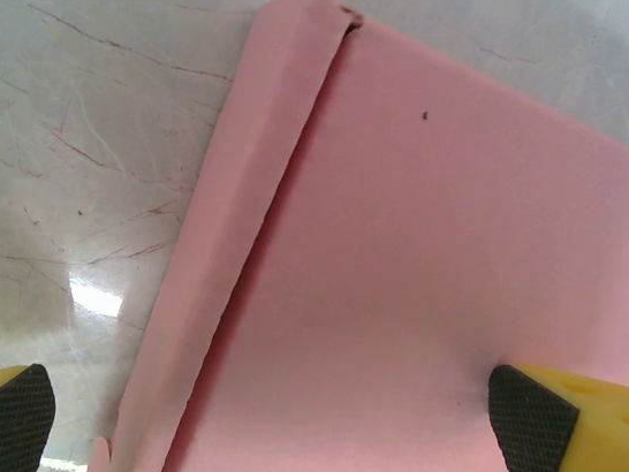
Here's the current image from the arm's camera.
Query: Vertical offset of the pink sheet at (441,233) w.r.t. gripper axis, tool frame. Measure in cm.
Result: Up: 3.0 cm.
Query: How far to go forward till I'm level with the pink sheet? Measure in cm.
Result: 1.1 cm.
Query: Does the pink sheet sit on the left-hand side of the gripper in this picture?
Result: No.
